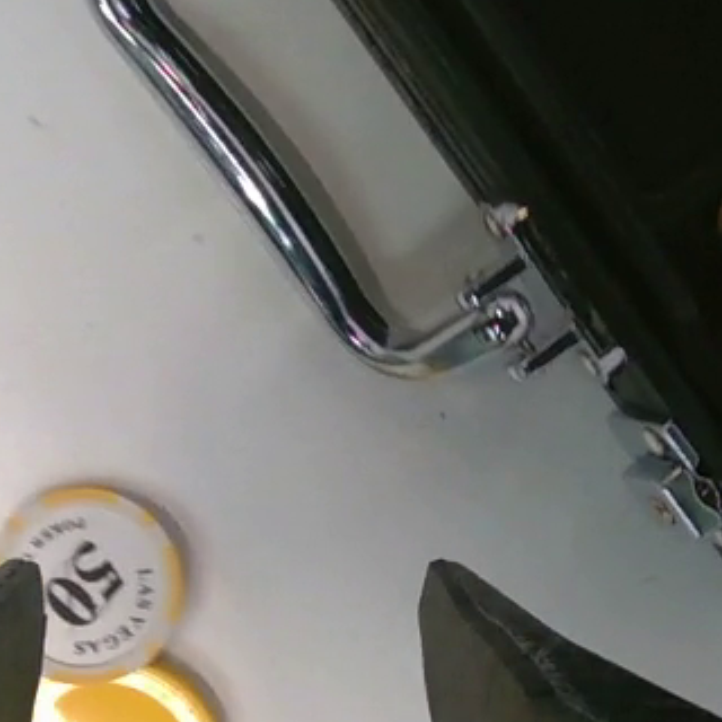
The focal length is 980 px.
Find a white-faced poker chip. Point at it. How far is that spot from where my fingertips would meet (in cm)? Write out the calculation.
Where the fingertips would meet: pixel (232, 577), depth ≈ 14.9 cm
White-faced poker chip: pixel (98, 544), depth ≈ 19.9 cm
Ahead = object depth - fingertip depth = 19.9 - 14.9 = 5.0 cm
Right of the fingertips ≈ -2.8 cm
Down from the fingertips ≈ -0.1 cm
Straight-line distance = √(ahead² + right² + down²) = √(5.0² + (-2.8)² + (-0.1)²) = 5.7 cm
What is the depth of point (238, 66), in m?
0.183
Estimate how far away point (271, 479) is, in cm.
19.8
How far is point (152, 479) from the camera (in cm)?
19.7
